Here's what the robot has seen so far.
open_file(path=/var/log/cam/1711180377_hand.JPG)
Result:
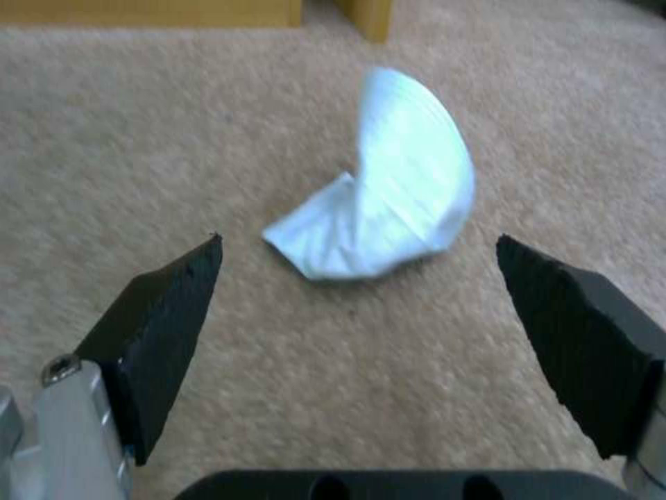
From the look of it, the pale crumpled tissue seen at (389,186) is 18 centimeters from the camera.
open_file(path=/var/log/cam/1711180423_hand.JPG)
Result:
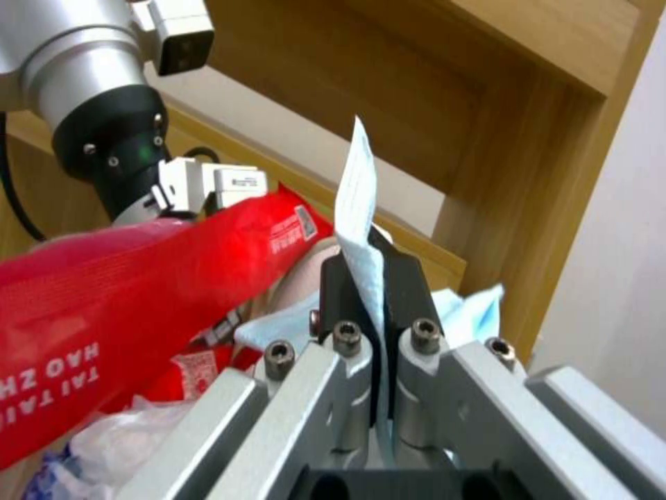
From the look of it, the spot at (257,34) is 68 centimeters from the camera.
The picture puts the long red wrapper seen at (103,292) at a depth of 12 centimeters.
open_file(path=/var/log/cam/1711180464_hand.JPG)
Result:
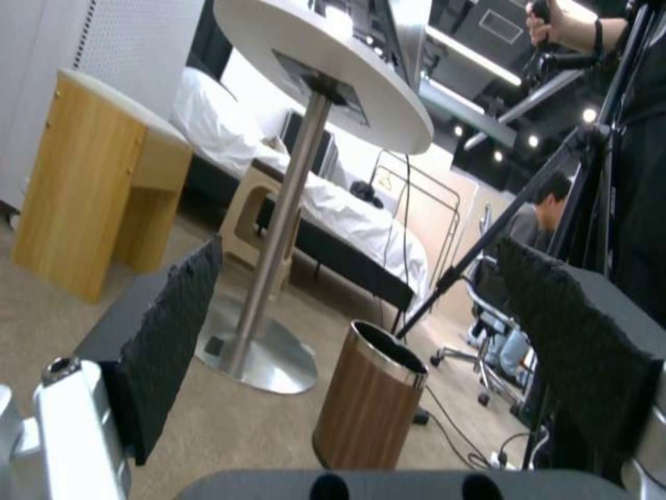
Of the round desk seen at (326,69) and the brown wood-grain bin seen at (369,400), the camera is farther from the round desk.
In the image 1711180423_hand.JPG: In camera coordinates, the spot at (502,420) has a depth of 6 centimeters.
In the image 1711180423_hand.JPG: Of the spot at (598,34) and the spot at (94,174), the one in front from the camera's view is the spot at (94,174).
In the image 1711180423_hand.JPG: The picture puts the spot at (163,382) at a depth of 15 centimeters.
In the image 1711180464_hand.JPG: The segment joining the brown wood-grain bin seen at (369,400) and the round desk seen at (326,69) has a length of 67 centimeters.
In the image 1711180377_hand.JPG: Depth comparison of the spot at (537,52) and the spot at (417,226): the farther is the spot at (537,52).
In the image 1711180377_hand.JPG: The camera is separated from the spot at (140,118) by 27 centimeters.
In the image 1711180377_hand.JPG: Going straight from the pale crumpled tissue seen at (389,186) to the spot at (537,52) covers 47 centimeters.
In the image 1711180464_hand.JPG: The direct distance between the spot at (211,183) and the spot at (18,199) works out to 129 centimeters.
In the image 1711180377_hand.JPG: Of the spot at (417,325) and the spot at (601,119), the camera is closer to the spot at (417,325).
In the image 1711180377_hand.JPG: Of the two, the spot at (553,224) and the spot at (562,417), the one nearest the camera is the spot at (562,417).
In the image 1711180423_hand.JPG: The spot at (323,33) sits 68 centimeters from the camera.
